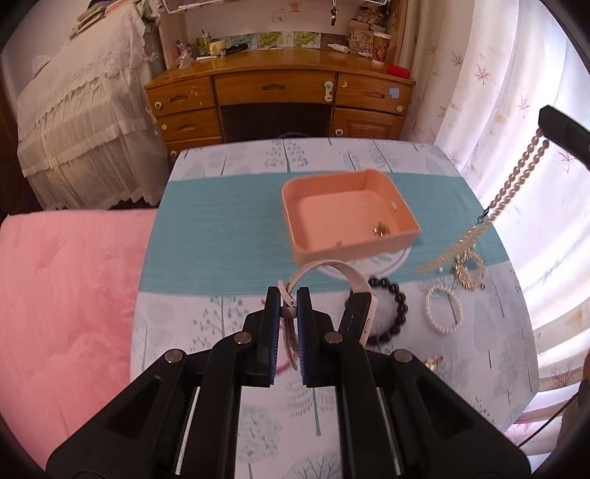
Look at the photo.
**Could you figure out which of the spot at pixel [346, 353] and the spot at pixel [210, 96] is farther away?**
The spot at pixel [210, 96]

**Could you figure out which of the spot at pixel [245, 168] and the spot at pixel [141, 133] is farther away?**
The spot at pixel [141, 133]

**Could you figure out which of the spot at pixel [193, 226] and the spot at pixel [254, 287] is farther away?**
The spot at pixel [193, 226]

